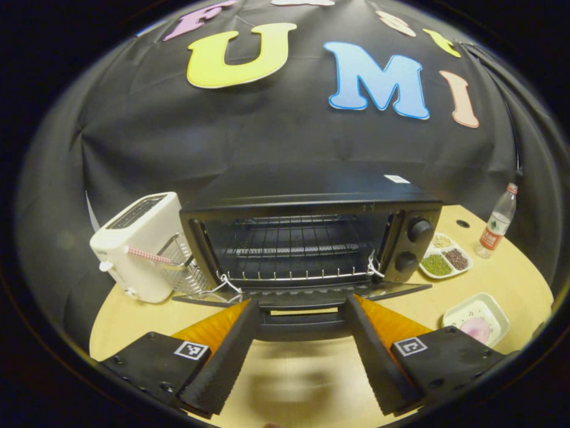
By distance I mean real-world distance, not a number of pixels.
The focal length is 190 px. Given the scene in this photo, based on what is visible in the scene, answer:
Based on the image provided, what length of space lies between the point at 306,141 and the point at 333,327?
1.567ft

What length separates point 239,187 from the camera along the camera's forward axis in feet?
0.85

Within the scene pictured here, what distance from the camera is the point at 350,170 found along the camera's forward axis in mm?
323

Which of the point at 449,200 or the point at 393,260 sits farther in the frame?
the point at 449,200

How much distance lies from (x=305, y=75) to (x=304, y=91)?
59 mm

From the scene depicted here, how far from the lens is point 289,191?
22.7 centimetres

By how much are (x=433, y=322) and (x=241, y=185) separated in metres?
0.39

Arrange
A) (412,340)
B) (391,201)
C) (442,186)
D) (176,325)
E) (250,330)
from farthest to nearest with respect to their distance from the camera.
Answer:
1. (442,186)
2. (176,325)
3. (391,201)
4. (250,330)
5. (412,340)

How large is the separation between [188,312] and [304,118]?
0.56m

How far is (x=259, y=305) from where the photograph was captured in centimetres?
14.2

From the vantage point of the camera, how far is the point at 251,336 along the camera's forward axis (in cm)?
10.9

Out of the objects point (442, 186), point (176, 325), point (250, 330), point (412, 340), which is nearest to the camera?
point (412, 340)

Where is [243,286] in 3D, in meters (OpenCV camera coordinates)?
(-0.071, 0.135, 0.287)

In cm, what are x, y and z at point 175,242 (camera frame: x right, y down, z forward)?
(-22.1, 6.2, 33.3)

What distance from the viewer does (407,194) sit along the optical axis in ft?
0.67

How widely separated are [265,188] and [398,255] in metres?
0.22

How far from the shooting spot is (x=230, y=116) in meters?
0.43

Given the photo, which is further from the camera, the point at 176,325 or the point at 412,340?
the point at 176,325

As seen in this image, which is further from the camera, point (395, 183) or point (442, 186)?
point (442, 186)

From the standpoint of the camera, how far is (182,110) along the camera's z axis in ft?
1.33

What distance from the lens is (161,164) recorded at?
0.48 meters

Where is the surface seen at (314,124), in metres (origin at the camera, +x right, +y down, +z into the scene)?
(0.076, -0.270, 0.449)

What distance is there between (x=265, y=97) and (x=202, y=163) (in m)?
0.27
